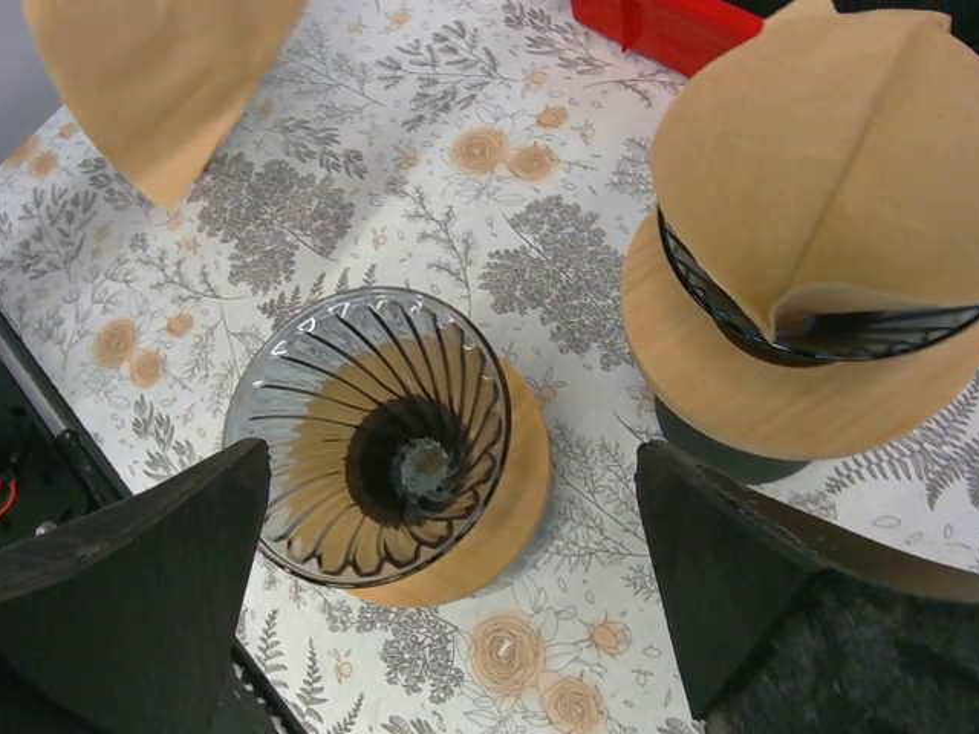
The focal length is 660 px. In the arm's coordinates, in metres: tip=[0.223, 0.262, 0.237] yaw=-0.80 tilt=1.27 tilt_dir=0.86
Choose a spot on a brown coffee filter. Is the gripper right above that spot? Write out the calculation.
Brown coffee filter: at (158, 64)
Where the gripper would land: (569, 561)
Offset right in the picture ≈ -0.128 m
Offset up in the picture ≈ 0.176 m
Picture right, in the arm's axes = (cos(yaw), sin(yaw)) = (cos(-0.80), sin(-0.80)) = (0.697, -0.717)
Picture up, in the arm's axes = (-sin(yaw), cos(yaw)) = (0.717, 0.697)
Move = offset right × picture right + offset up × picture up = -0.128 × (0.697, -0.717) + 0.176 × (0.717, 0.697) = (0.037, 0.214) m
Goal = tip + move = (0.223, 0.262) + (0.037, 0.214) = (0.260, 0.476) m
Distance to move = √(0.037² + 0.214²) = 0.217 m
Lined up (within 0.02 m)? 0.217 ≥ 0.02, so no
